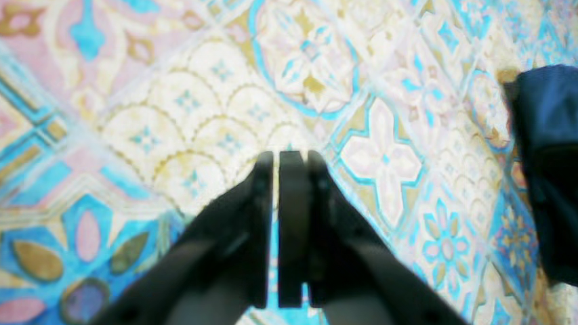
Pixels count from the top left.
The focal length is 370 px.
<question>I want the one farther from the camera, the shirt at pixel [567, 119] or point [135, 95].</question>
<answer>the shirt at pixel [567, 119]</answer>
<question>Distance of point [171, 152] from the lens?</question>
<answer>about 0.165 m</answer>
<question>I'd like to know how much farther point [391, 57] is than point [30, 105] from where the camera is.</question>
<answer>about 0.155 m</answer>
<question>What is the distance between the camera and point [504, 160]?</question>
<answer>about 0.369 m</answer>
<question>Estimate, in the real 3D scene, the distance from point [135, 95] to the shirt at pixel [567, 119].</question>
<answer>about 0.452 m</answer>
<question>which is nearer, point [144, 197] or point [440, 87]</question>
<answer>point [144, 197]</answer>
